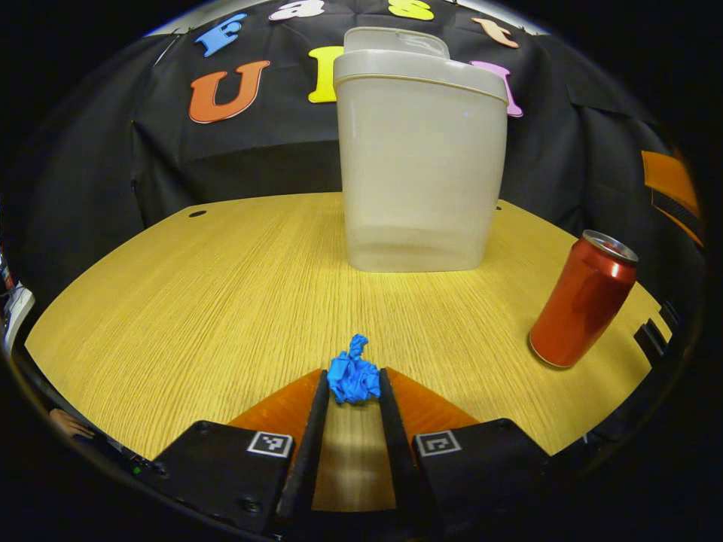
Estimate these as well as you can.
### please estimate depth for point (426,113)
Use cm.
17.2 cm

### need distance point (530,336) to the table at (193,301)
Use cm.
33.5 cm

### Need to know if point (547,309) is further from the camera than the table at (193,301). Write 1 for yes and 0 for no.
0

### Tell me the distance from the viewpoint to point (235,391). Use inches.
5.1 in

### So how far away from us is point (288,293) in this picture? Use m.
0.236 m

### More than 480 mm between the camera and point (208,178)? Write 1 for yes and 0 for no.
1

